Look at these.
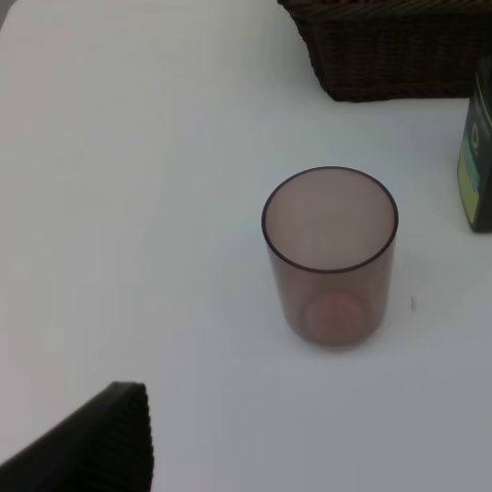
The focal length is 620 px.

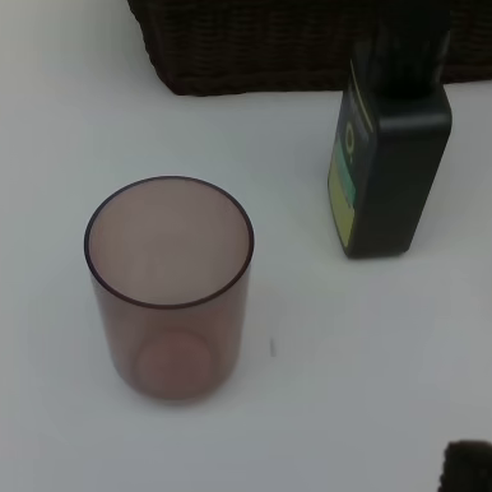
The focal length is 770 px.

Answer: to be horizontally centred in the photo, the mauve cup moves right.
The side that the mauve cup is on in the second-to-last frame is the right.
